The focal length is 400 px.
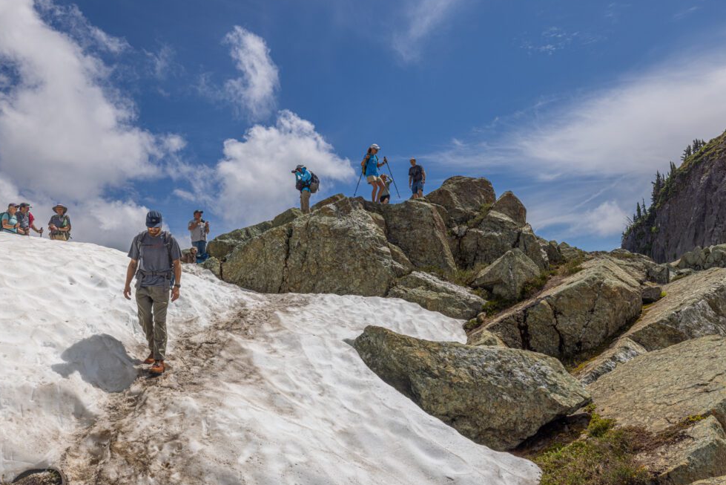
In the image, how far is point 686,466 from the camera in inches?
228

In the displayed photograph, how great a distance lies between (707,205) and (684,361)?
82.8 metres

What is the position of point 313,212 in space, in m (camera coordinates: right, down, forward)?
(-2.32, -1.38, 18.64)

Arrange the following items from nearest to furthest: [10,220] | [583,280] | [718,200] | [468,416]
[468,416], [583,280], [10,220], [718,200]

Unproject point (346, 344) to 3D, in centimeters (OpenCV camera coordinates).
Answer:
(-44, 272, 1070)

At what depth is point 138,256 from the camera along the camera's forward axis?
27.1 feet

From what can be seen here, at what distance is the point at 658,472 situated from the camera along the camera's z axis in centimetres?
596

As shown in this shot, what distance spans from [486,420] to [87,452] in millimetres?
6853

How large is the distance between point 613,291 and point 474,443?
7.68 metres

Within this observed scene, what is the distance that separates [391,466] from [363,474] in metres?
0.63

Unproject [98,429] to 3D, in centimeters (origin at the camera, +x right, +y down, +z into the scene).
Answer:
(-409, 289, 615)

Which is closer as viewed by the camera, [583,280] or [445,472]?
[445,472]

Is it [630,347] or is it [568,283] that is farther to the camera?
[568,283]

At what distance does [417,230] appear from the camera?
1952 centimetres

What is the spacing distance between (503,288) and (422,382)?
828cm

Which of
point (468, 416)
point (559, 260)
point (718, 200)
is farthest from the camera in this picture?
point (718, 200)

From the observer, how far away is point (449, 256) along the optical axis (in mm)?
19050

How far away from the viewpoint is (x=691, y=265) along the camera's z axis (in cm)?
2418

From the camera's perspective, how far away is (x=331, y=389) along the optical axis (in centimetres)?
855

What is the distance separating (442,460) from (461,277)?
36.1 feet

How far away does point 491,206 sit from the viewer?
23.4 m

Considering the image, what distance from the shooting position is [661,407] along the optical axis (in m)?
7.24

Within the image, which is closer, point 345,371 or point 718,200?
point 345,371
